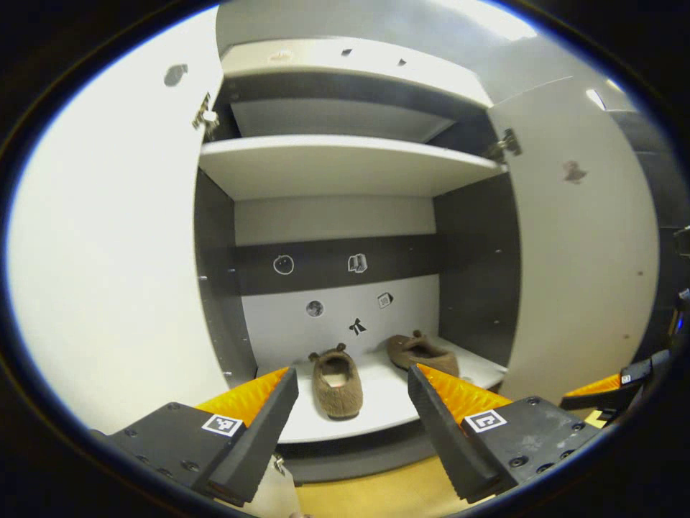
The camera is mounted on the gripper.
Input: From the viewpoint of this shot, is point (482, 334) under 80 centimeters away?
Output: Yes
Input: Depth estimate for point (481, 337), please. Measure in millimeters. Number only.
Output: 412
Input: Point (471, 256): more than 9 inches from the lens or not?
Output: Yes
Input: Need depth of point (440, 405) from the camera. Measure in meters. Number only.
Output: 0.084
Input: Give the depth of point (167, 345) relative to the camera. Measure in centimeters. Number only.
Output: 11.7
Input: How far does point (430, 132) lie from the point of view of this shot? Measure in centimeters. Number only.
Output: 46.9
